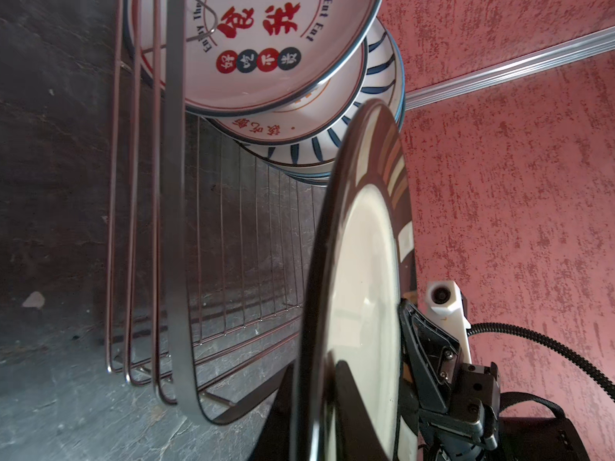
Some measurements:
how far away is the spot at x=63, y=309 from the camera in this shot
(in cm) Tell me briefly.
About 16.5 cm from the camera.
Please determine how far apart the spot at x=306, y=76 and the spot at x=63, y=309 are. (in cm) Tell me briefly.
Somewhere around 20.7 cm.
Camera-to-spot at x=562, y=210 range? (in cm) Tell me briefly.
Roughly 57.5 cm from the viewpoint.
In this picture, how far from the camera is the spot at x=444, y=75? (in cm) Tell me briefly.
Estimated at 68.4 cm.
Tell me how far into the scene the spot at x=306, y=76 sits, measured from the camera. (in cm) Tell me briefly.
Approximately 17.7 cm.
Going by depth from the camera, is the spot at x=359, y=96 the nearer one relative to the spot at x=547, y=365? Reply YES or NO.
YES.
